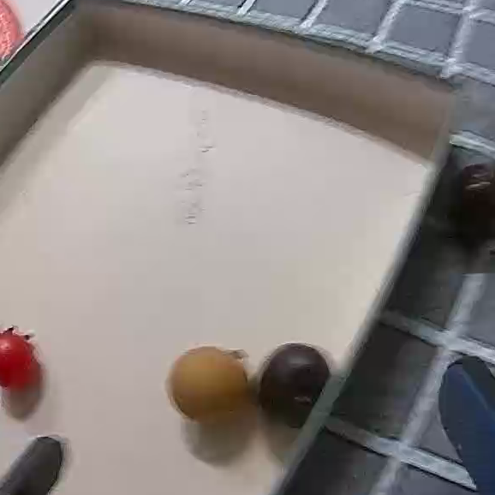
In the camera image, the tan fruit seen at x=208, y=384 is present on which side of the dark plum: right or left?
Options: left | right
left
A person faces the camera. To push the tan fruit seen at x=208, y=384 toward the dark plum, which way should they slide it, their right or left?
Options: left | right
left
